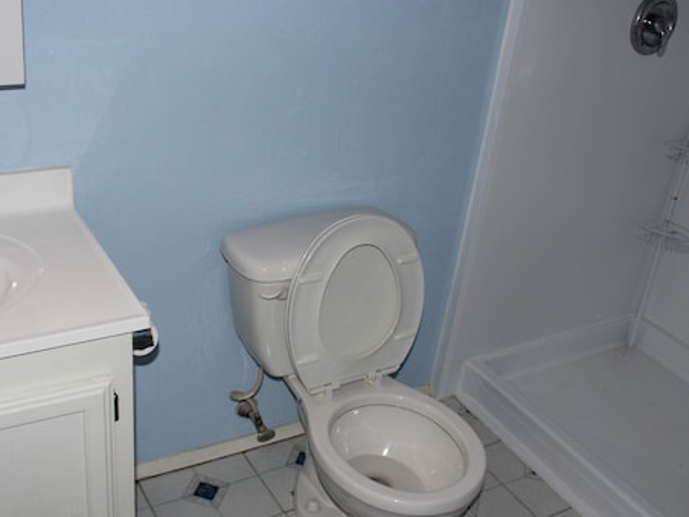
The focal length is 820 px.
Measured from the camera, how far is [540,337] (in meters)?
2.67

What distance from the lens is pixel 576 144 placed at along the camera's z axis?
2328 mm

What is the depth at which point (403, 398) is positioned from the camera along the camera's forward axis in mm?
1969

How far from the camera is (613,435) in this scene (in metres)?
2.46

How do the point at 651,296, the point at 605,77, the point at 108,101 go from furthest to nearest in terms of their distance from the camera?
the point at 651,296, the point at 605,77, the point at 108,101

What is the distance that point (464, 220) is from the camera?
226cm

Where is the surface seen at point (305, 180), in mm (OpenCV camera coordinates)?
(-93, -184, 1943)

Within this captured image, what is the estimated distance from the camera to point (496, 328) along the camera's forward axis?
2526 millimetres

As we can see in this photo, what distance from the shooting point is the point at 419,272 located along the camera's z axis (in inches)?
75.7

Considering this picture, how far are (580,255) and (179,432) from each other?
4.37ft

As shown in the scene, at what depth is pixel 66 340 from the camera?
1.27 m

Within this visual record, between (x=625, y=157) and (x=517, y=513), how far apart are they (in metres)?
1.08

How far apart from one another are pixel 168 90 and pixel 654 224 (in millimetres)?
1722

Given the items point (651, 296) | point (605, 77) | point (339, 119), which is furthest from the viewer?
point (651, 296)

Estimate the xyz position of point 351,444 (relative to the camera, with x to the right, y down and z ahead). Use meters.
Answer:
(0.02, 0.44, 1.95)

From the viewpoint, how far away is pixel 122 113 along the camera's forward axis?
163 centimetres

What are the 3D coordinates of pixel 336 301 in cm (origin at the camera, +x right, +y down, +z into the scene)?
(-2, 10, 185)

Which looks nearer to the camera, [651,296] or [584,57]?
[584,57]

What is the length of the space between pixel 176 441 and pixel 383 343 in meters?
0.63

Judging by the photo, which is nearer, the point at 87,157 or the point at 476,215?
the point at 87,157

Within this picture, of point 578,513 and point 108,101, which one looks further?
point 578,513

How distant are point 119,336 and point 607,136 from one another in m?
1.60

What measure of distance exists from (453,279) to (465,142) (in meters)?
0.41
